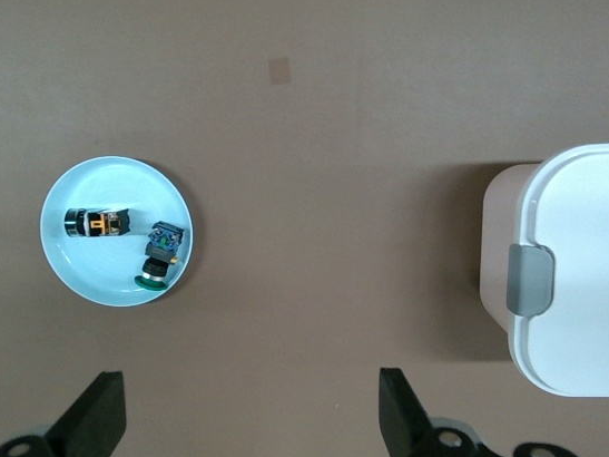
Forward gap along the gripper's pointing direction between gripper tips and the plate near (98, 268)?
Approx. 38.1 cm.

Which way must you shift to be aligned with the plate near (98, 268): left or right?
Left!

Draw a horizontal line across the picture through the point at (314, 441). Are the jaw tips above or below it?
Above.

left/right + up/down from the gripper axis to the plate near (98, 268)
Left: 22.4 cm, down: 4.0 cm.

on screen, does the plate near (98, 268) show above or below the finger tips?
Above.

